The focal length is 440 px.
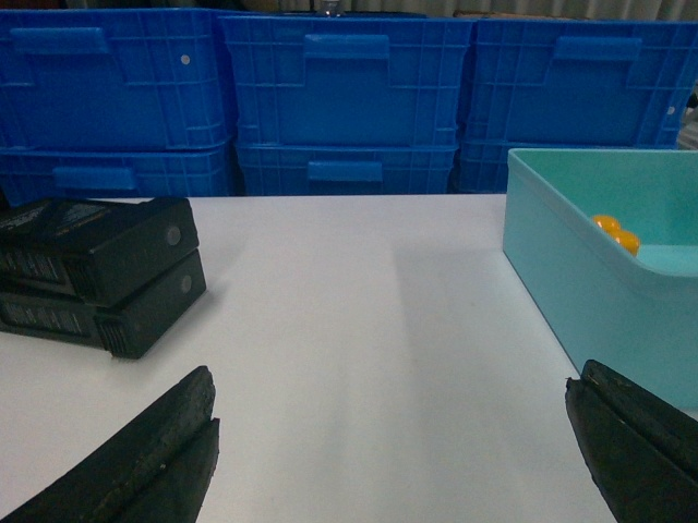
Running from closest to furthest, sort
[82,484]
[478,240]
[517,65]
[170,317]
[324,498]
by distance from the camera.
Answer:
[82,484] < [324,498] < [170,317] < [478,240] < [517,65]

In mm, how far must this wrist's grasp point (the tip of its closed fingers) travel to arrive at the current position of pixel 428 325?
245

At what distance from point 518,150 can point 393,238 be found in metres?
0.151

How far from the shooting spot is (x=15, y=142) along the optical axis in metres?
0.559

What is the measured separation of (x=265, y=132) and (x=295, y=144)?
1.64 inches

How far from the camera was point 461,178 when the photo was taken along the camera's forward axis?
0.656m

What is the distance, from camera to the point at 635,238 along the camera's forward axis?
1.131 feet

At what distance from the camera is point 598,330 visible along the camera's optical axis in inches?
10.30

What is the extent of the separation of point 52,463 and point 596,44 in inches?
26.55

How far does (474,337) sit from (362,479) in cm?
14.6

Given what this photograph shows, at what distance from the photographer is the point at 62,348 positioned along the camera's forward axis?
0.311m

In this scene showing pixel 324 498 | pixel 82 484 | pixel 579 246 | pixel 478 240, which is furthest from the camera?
pixel 478 240

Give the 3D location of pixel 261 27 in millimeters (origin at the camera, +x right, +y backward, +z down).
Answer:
(-118, -515, -291)

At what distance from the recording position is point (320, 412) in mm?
265

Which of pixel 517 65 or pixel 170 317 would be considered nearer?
pixel 170 317

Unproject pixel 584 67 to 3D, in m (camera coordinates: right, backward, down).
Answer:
(0.289, -0.568, -0.269)

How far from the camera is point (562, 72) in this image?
0.573 m

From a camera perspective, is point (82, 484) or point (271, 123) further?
point (271, 123)

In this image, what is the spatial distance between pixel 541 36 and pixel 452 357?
464mm

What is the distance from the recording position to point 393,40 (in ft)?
1.723

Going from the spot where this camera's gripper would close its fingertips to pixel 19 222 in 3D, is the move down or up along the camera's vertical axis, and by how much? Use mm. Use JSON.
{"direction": "up", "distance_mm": 57}

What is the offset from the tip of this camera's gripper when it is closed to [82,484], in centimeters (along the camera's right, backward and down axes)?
(-5.0, 3.6, 0.8)

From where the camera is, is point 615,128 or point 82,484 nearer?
point 82,484

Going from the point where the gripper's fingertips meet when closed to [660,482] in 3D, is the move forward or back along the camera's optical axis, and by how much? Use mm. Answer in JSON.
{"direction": "back", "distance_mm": 22}

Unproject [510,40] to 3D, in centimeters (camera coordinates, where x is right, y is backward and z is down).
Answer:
(19.1, -55.7, -29.7)

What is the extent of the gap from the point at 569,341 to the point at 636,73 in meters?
0.461

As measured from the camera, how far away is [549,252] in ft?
1.073
